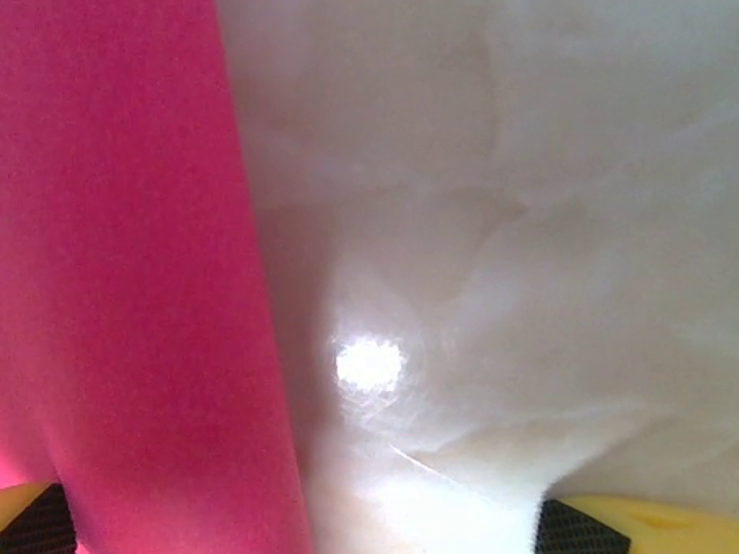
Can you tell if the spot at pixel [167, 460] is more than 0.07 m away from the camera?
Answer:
yes
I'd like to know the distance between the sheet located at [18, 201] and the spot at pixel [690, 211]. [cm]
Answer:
7.9 cm
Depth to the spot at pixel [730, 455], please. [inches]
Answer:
3.3 in
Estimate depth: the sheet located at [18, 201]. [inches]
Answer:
3.1 in
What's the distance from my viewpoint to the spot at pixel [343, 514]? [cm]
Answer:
9.7 cm
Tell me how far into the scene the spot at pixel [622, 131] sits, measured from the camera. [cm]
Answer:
6.9 cm
